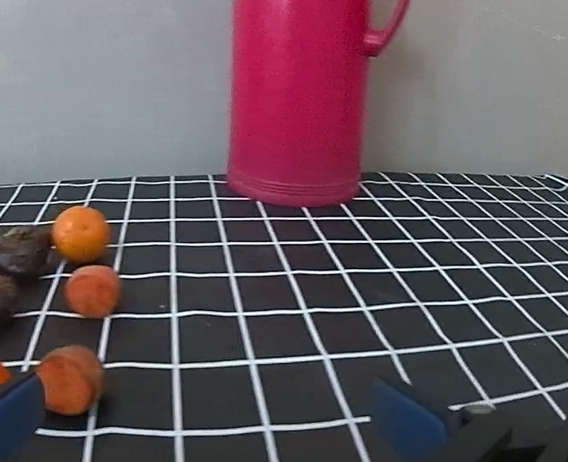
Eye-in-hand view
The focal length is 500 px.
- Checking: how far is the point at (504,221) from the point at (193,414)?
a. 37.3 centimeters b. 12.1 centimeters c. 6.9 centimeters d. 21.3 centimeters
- a
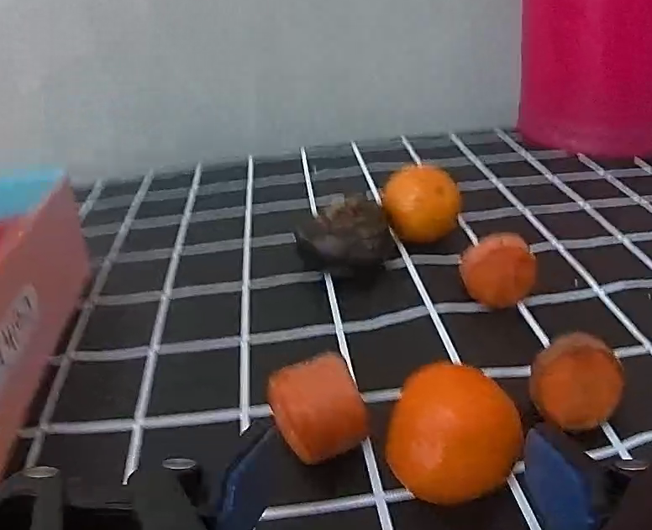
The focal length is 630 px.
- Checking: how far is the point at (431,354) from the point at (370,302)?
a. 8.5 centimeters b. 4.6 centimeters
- b
